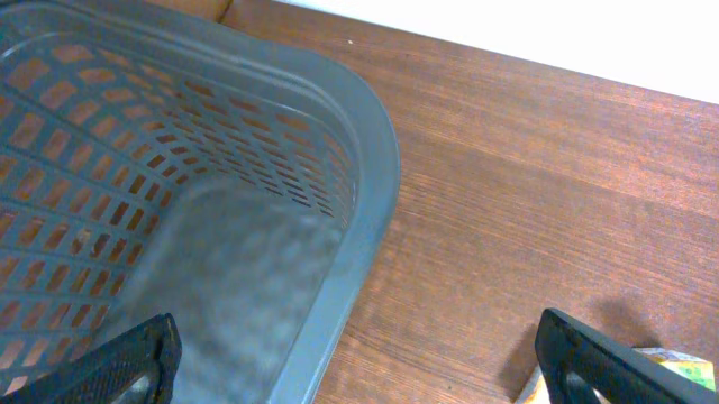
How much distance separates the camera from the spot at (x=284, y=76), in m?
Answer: 0.18 meters.
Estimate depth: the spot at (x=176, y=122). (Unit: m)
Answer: 0.34 meters.
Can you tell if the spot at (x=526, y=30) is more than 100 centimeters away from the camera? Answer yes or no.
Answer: No.
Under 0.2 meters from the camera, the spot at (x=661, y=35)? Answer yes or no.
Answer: No.
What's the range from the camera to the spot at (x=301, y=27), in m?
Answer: 0.55 meters.
